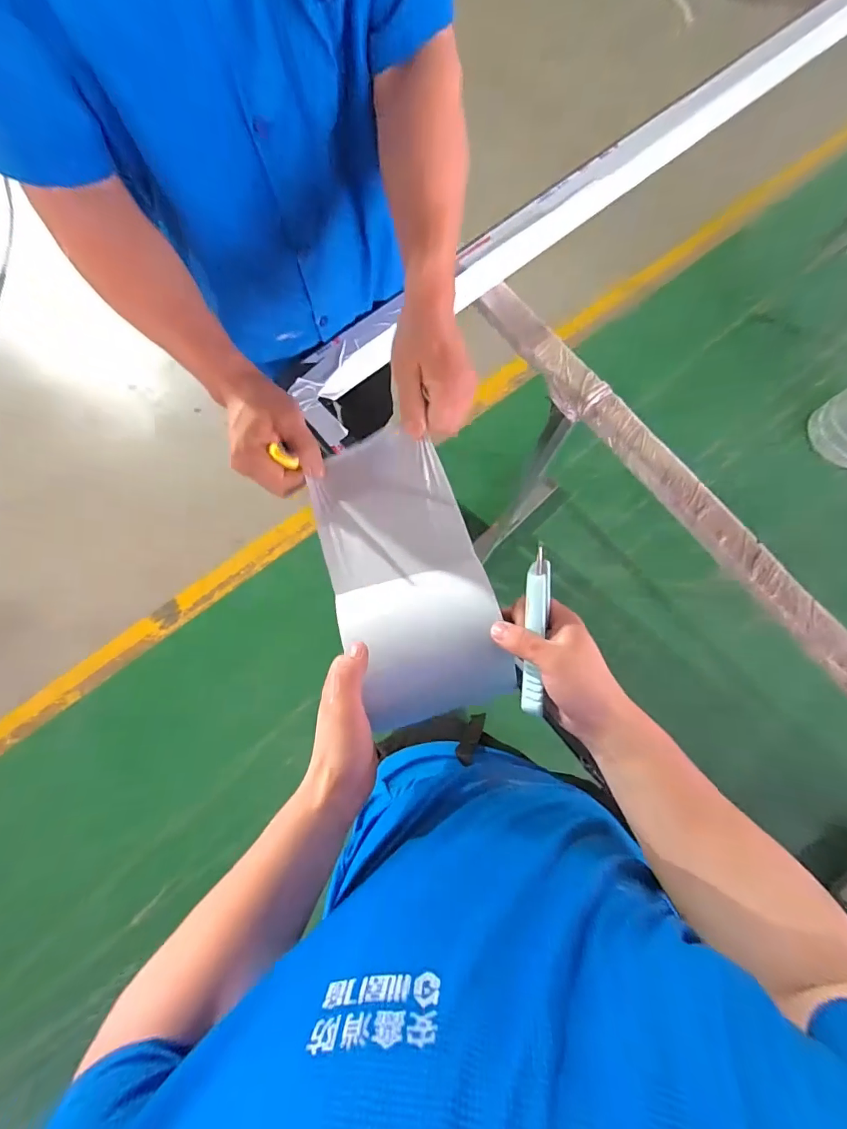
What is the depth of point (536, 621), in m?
0.380
